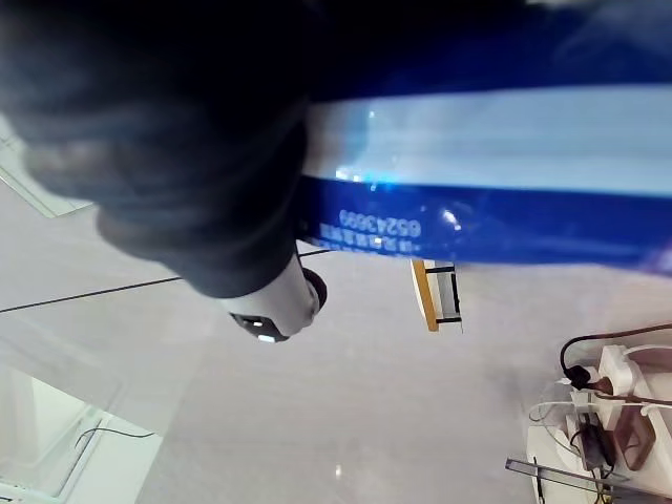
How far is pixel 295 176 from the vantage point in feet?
0.267

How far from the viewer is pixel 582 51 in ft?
0.177

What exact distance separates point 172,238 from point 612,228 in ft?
0.306

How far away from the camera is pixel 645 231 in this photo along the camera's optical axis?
6.1 cm

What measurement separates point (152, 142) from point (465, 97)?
59 millimetres

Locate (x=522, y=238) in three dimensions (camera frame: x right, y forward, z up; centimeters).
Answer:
(4.4, 7.2, 0.6)

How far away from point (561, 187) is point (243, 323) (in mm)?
101

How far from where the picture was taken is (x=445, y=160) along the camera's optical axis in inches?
2.77

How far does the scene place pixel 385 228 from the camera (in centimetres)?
8.6

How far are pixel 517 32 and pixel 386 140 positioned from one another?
29 millimetres

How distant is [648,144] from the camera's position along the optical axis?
0.056 metres

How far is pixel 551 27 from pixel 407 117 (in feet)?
0.089

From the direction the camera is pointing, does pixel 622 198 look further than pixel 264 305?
No

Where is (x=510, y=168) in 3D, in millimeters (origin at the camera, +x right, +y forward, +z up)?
(38, 66, 20)

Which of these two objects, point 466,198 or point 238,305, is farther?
point 238,305

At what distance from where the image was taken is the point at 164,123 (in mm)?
52

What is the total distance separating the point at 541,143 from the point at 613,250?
0.027 m

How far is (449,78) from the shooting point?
62 mm

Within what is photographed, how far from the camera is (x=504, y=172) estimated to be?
2.64 inches

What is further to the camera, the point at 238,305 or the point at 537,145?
the point at 238,305

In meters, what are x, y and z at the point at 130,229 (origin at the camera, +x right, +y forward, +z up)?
(-0.043, 0.071, 0.007)
